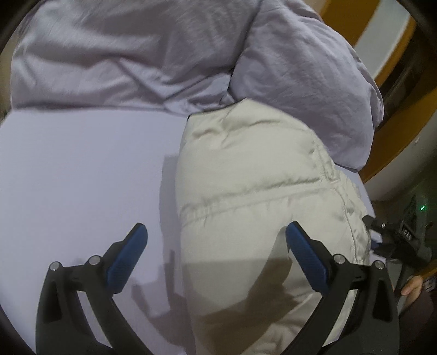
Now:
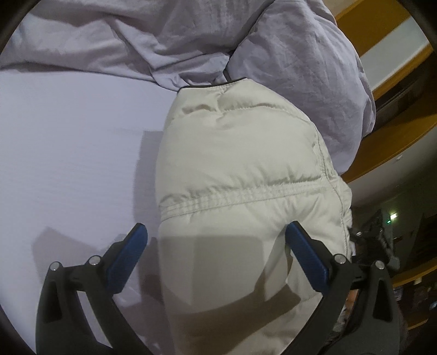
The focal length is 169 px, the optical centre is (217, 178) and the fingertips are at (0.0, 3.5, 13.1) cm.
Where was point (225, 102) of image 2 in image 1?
[227, 124]
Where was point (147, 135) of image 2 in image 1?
[167, 160]
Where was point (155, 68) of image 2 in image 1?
[165, 98]
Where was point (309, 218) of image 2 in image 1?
[309, 217]
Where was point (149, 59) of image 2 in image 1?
[158, 91]
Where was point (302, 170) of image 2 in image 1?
[299, 174]
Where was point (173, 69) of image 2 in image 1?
[181, 96]
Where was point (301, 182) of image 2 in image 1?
[299, 184]
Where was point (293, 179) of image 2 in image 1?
[291, 182]
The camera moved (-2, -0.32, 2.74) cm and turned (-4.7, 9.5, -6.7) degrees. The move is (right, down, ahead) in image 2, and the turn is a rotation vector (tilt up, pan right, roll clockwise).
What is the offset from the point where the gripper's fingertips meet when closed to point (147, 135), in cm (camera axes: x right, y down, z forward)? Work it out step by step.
Match in image 1: (167, 160)
Lens distortion: too large to triangulate
Depth by eye ≈ 16.5 cm
Right of the camera ≈ -7.6 cm
Down from the camera ≈ -4.6 cm
From the fingertips = (right, down, depth) - fingertips = (-7.6, -4.6, 16.5) - (0.0, 3.5, 13.1) = (-7.6, -8.1, 3.4) cm
Between the fingers? no
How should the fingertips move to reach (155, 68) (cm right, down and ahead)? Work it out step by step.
Match in image 1: (165, 98)
Lens distortion: too large to triangulate
Depth by eye ≈ 22.3 cm
Right of the camera ≈ -10.4 cm
Down from the camera ≈ -18.3 cm
From the fingertips = (right, down, depth) - fingertips = (-10.4, -18.3, 22.3) - (0.0, 3.5, 13.1) = (-10.4, -21.8, 9.2) cm
Between the fingers? no
